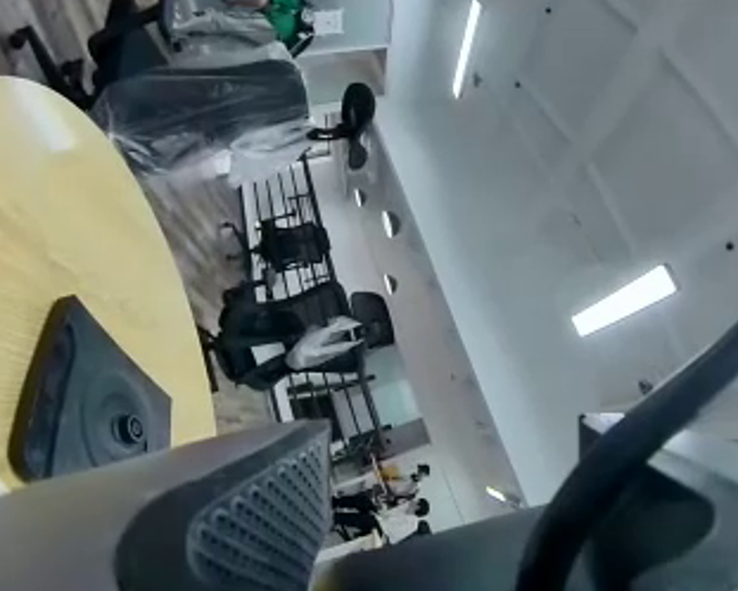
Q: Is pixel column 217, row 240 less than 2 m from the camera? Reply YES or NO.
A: NO
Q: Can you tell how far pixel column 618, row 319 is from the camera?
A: 2.41 m
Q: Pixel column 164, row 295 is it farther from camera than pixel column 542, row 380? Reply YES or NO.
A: NO
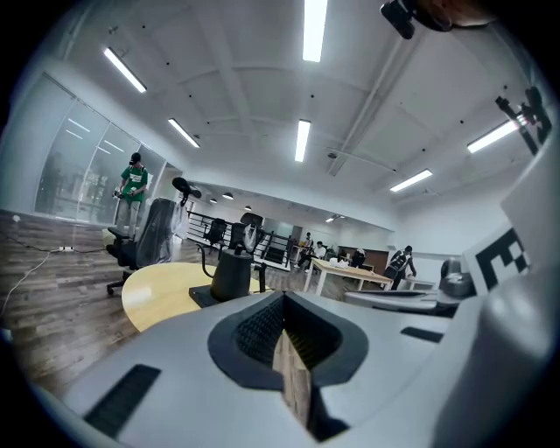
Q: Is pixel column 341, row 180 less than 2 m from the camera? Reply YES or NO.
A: NO
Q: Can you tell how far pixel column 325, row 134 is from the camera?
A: 3.05 m
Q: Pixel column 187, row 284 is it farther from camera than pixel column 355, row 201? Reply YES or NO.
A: NO
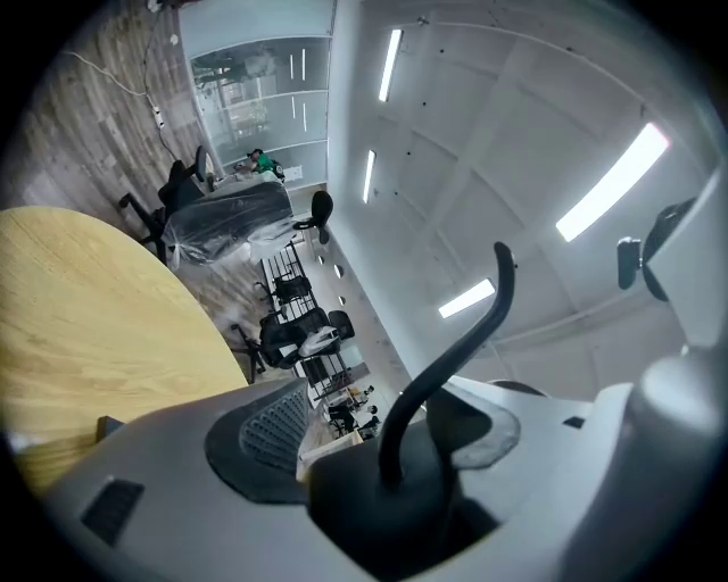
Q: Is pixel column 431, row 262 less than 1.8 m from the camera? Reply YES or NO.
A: NO
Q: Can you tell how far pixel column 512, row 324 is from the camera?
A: 2.59 m
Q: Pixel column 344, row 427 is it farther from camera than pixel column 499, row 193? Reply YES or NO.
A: YES
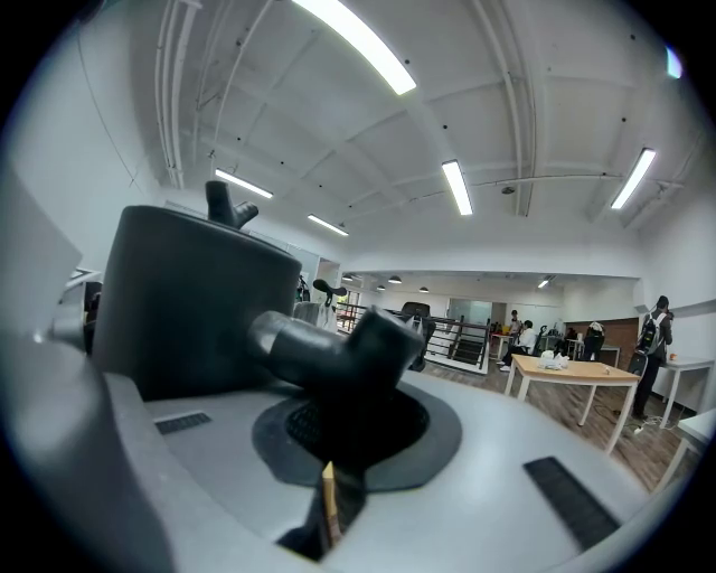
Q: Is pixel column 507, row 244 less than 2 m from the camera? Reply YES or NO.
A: NO
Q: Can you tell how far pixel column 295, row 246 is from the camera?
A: 5.47 m
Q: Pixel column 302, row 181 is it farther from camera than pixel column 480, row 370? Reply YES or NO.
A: YES
